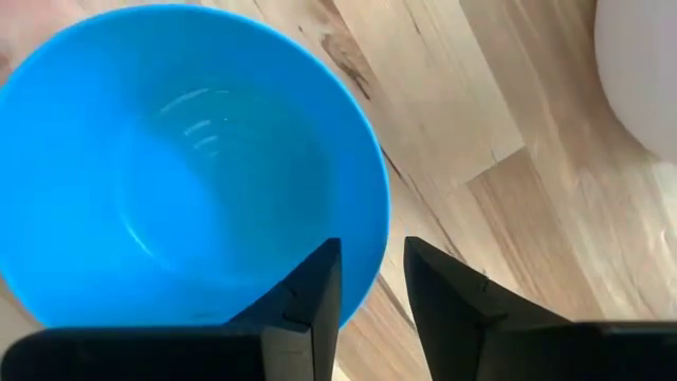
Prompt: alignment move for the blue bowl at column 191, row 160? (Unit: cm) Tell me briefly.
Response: Move the gripper 7.5 cm to the left and 1.8 cm up.

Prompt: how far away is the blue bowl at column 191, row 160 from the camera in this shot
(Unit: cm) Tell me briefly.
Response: That's 14.3 cm.

